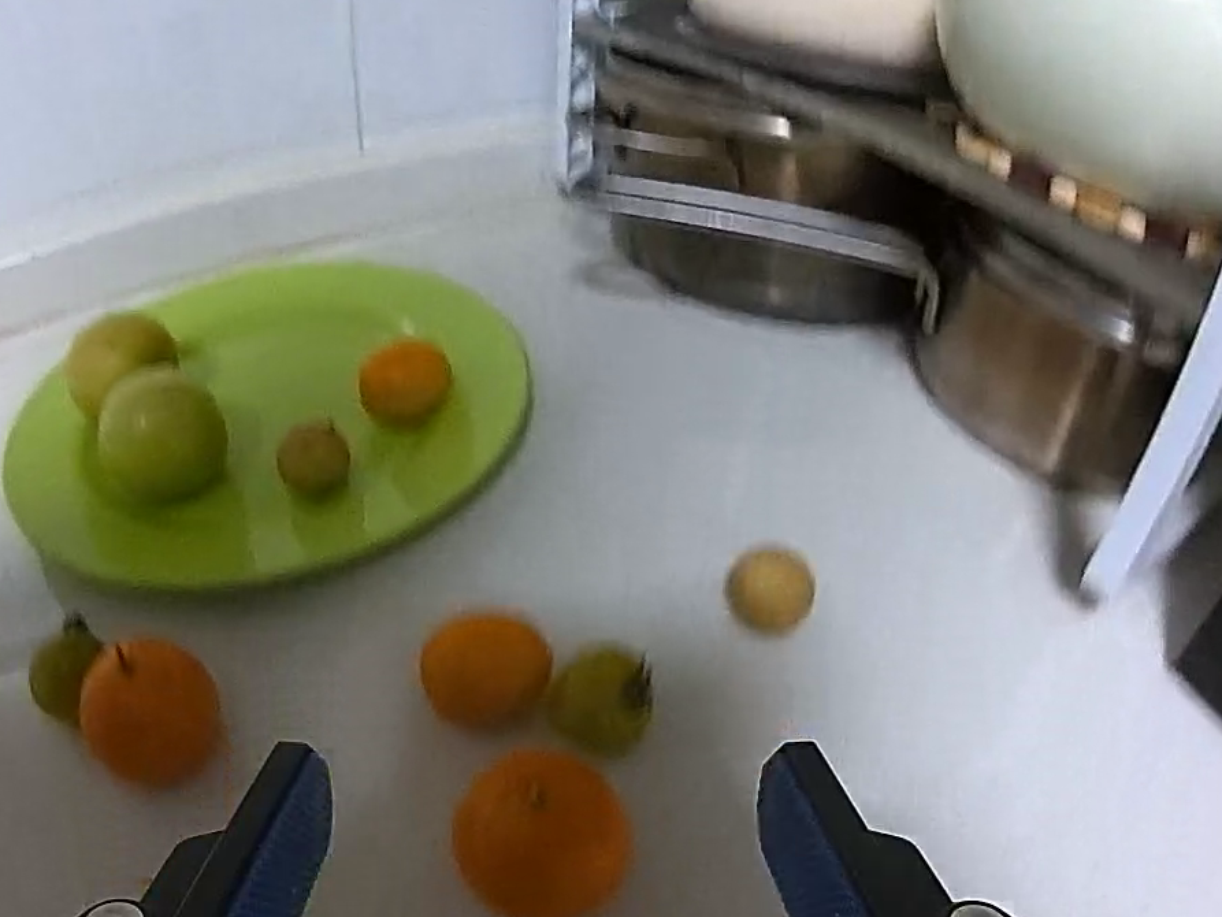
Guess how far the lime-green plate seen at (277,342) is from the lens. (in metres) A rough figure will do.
The estimated depth of the lime-green plate seen at (277,342) from the camera is 0.38 m.
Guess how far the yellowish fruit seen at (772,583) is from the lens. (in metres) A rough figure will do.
The estimated depth of the yellowish fruit seen at (772,583) from the camera is 0.25 m.
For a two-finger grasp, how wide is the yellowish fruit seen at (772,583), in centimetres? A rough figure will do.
The yellowish fruit seen at (772,583) has a width of 3 cm.
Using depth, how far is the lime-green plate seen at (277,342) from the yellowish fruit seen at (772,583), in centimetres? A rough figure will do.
Straight-line distance, the lime-green plate seen at (277,342) to the yellowish fruit seen at (772,583): 26 cm.
